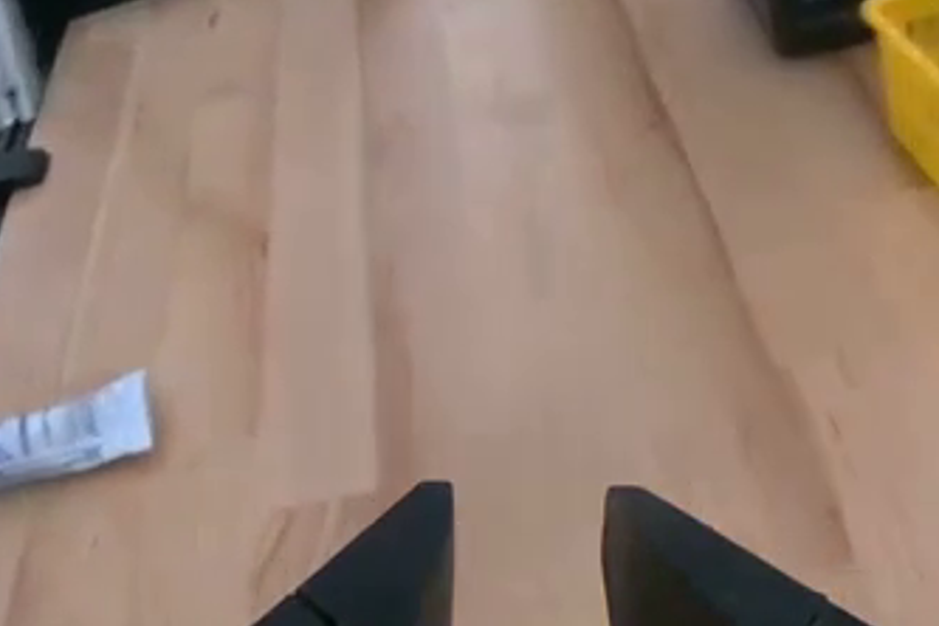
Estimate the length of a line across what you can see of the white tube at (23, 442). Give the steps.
True size ≈ 2.7 cm
Edge pixels: (14, 415), (37, 482)
Apparent size = √((37 − 14)² + (482 − 415)²) = 71 px
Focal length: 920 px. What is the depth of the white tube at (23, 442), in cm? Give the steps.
Depth = focal length × true size ÷ apparent size = 920 × 2.7 ÷ 71 = 35.0 cm
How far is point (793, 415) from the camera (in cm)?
29.3
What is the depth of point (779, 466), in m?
0.284
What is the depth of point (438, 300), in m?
0.362
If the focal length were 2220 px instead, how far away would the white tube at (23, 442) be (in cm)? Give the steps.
Depth = focal length × true size ÷ apparent size = 2220 × 2.7 ÷ 71 = 84.4 cm
